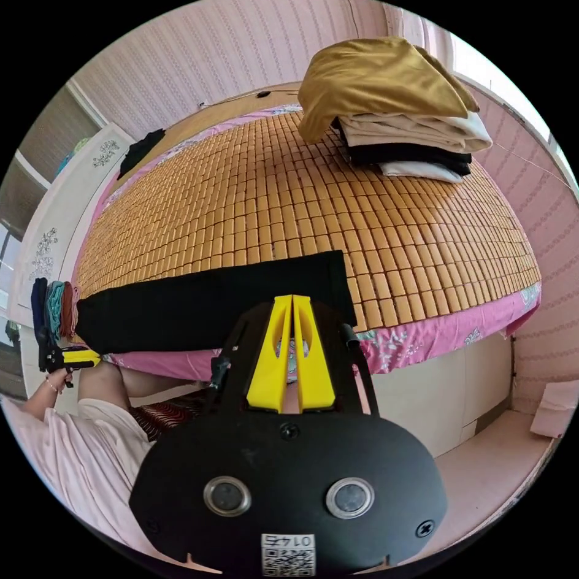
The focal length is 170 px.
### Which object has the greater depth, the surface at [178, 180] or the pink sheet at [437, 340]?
the surface at [178, 180]

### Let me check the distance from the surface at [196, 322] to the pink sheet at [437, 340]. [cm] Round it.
35 centimeters

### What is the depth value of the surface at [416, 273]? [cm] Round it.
20 centimeters

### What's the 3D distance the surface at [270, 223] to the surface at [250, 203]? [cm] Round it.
7 centimeters

